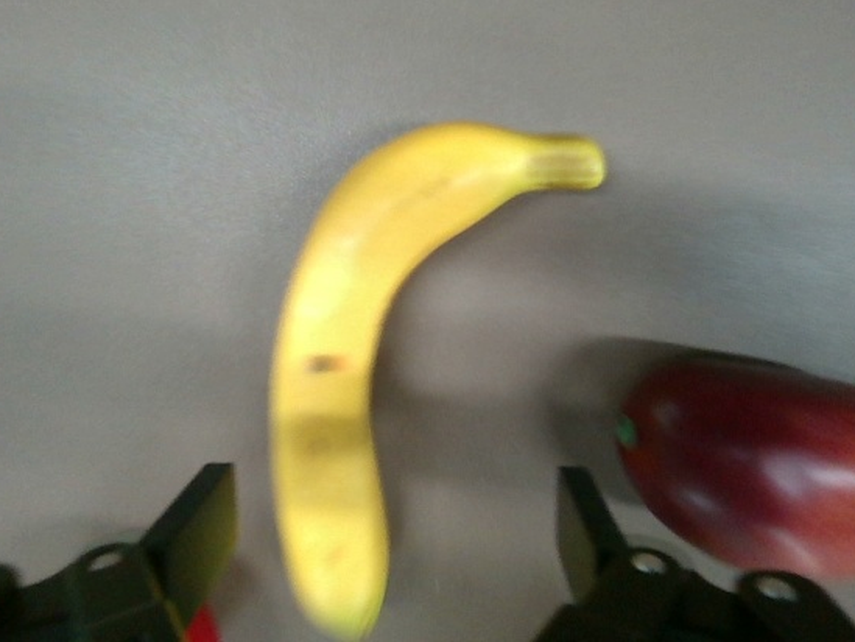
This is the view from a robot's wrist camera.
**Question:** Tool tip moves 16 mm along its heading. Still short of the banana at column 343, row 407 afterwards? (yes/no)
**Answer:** yes

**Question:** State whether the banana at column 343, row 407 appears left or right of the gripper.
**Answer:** left

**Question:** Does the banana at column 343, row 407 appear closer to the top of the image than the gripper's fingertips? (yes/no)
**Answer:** yes

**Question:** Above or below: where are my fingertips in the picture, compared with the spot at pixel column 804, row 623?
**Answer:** above

